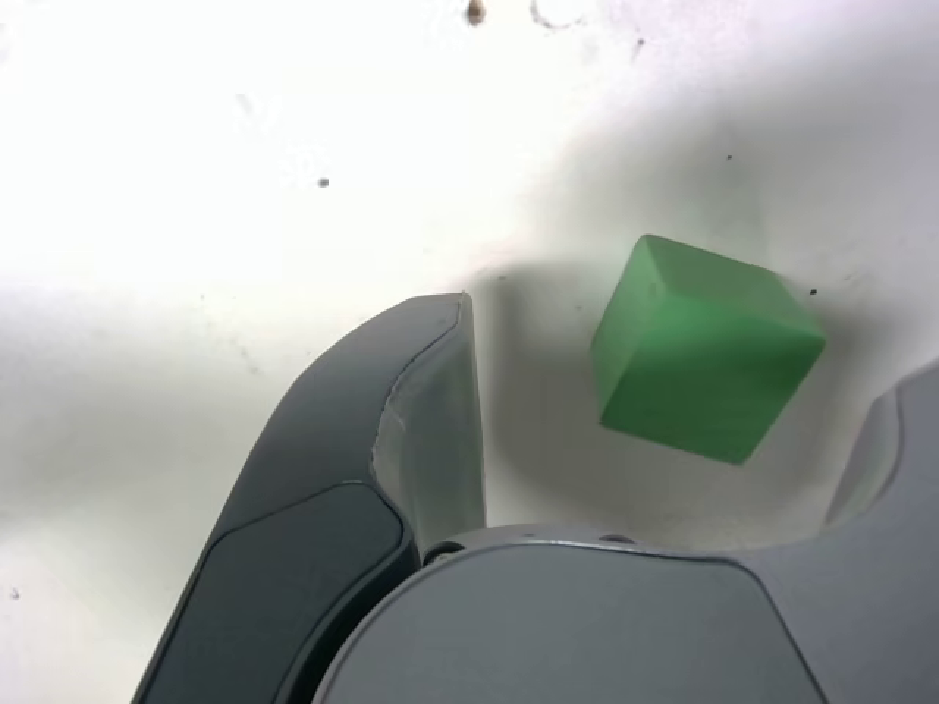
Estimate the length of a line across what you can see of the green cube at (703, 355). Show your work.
Real size ≈ 5.4 cm
Edges: (673, 448), (736, 260)
Size in pixels = √((736 − 673)² + (448 − 260)²) = 198 px
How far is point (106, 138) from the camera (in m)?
0.165
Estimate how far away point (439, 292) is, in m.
0.177
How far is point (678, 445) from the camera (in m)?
0.144
